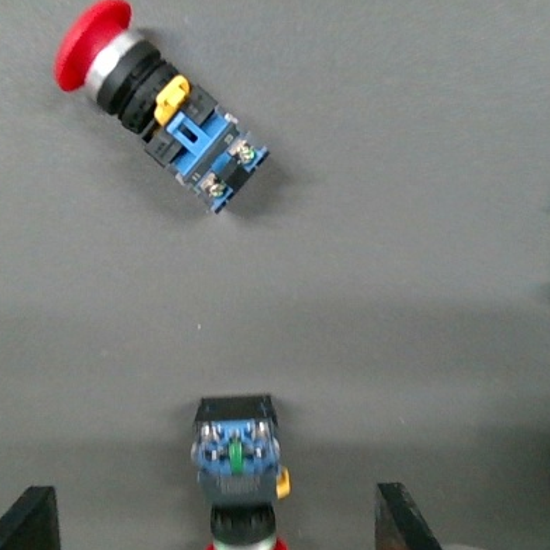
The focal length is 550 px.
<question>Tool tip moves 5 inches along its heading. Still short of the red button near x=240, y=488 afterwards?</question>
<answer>no</answer>
